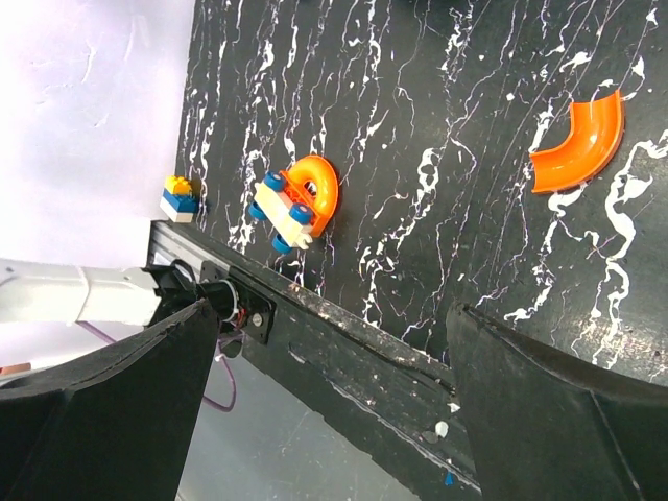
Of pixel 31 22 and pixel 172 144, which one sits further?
pixel 172 144

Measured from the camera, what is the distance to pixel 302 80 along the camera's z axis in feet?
1.734

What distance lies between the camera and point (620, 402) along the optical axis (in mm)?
53

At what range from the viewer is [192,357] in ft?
0.417

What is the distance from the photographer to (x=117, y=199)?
0.775 m

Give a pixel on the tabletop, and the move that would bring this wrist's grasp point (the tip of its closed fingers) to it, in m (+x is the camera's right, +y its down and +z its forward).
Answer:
(439, 125), offset (0.105, -0.146, 0.250)

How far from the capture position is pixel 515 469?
8.6 centimetres

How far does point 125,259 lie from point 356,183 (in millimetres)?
577

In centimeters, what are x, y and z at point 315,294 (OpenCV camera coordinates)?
(-2.4, 5.2, 53.0)

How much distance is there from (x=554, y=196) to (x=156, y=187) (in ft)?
2.386

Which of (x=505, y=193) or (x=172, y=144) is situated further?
(x=172, y=144)

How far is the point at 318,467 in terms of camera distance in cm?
53.6

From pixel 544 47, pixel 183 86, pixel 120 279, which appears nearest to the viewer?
pixel 544 47

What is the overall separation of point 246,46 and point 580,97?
1.559 feet

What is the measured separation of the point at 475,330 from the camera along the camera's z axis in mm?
112

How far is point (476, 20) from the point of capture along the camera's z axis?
37.1cm

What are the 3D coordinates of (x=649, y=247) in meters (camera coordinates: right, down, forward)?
(0.226, -0.005, 0.290)

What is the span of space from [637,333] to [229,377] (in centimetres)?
56.7
